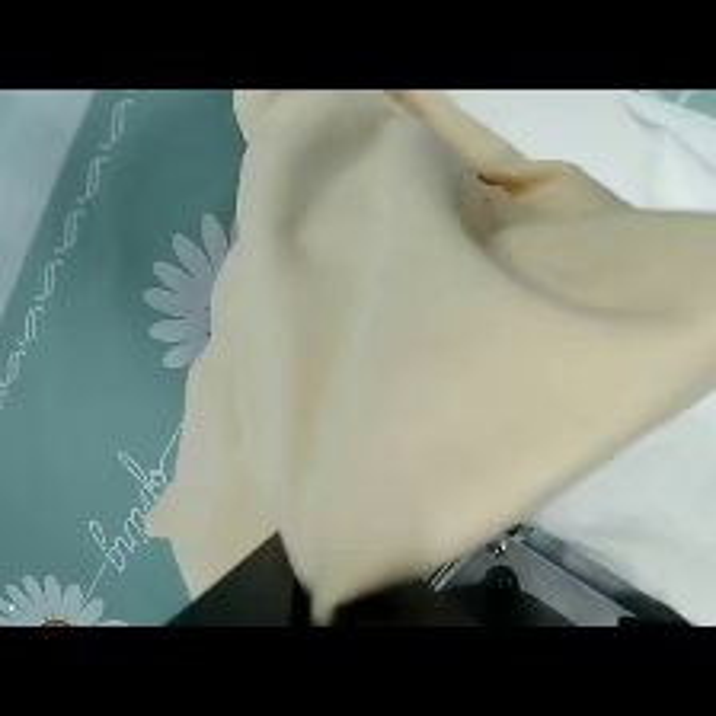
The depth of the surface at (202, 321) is 45.1 centimeters.
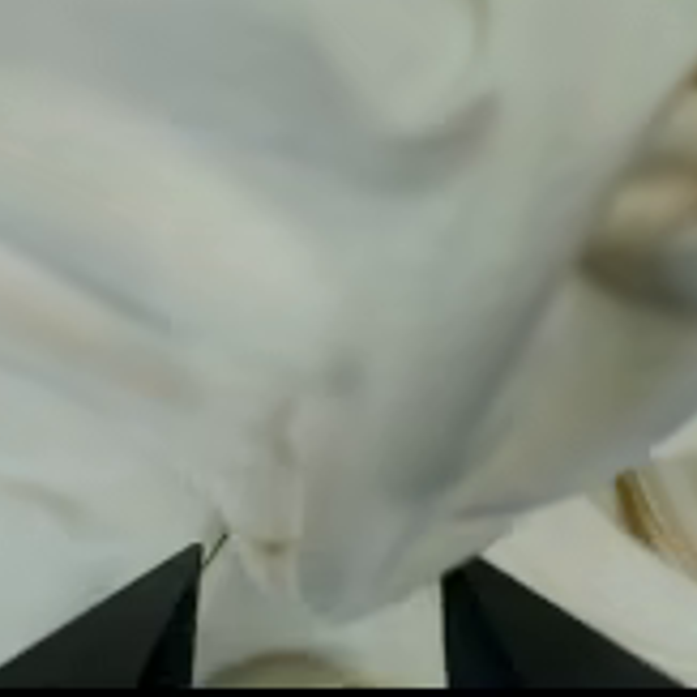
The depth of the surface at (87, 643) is 14.0 centimeters.
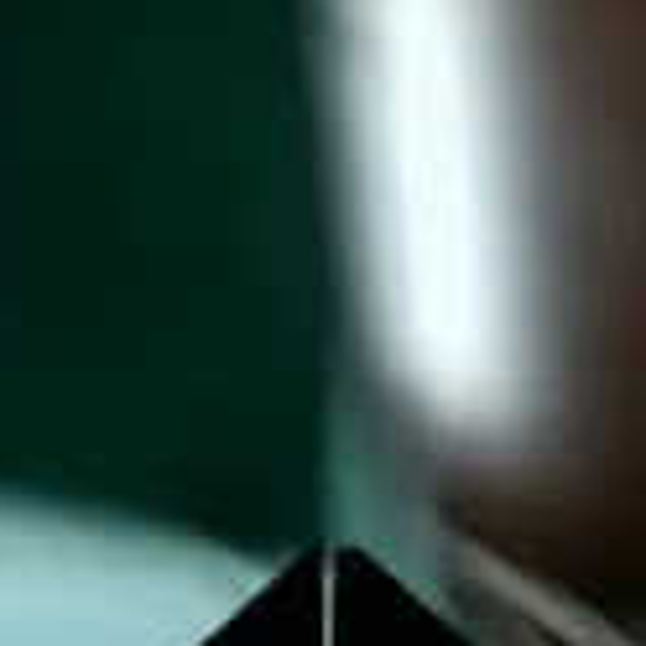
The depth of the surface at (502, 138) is 34.8 centimeters.
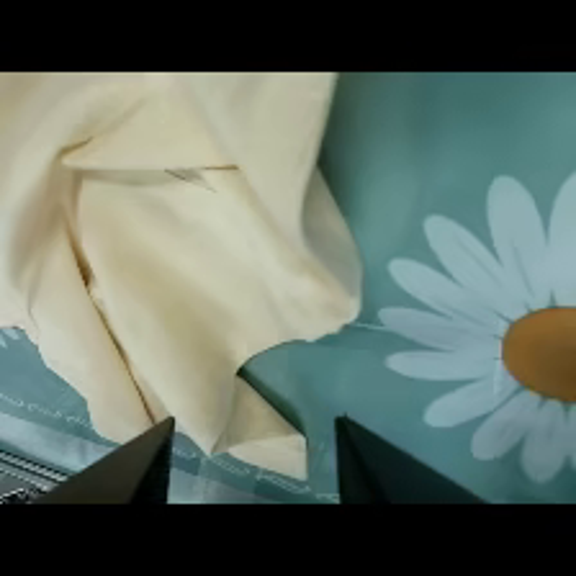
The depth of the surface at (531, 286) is 18.0 centimeters.
